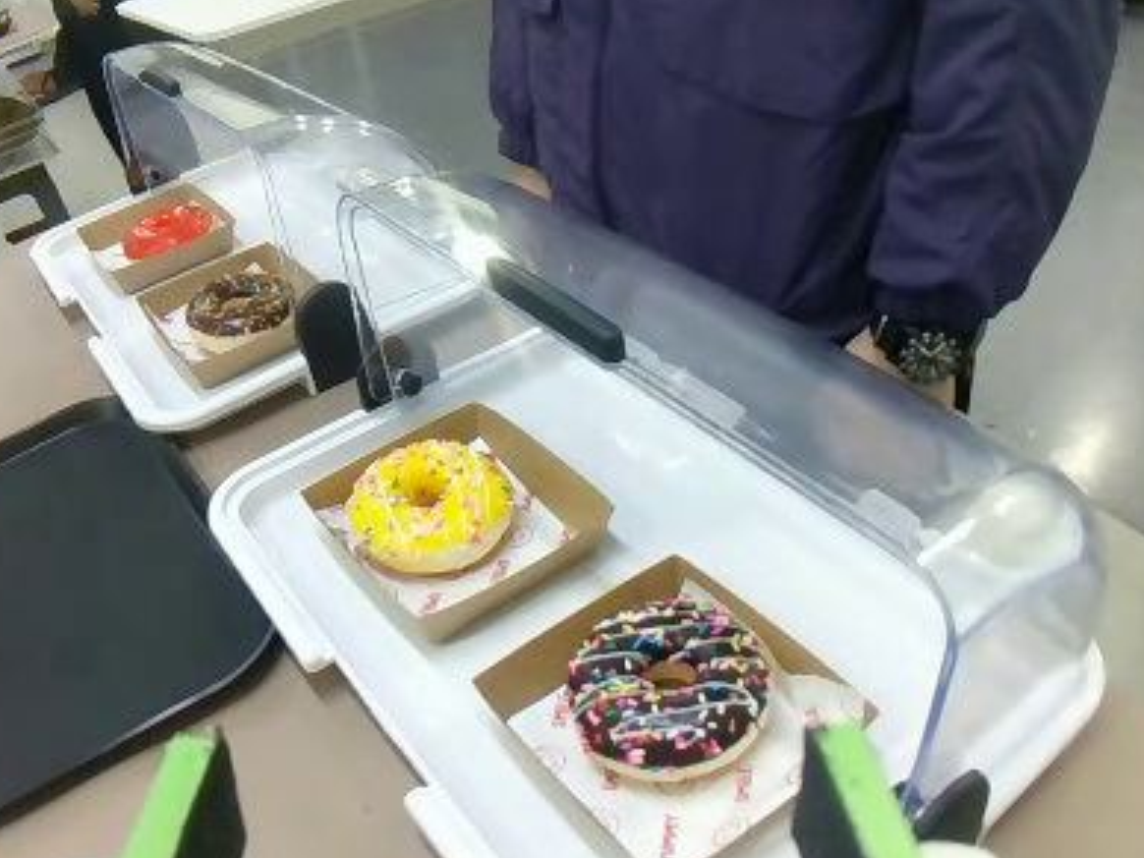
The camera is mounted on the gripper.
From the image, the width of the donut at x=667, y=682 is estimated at nine centimetres.
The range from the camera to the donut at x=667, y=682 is forty-six centimetres.
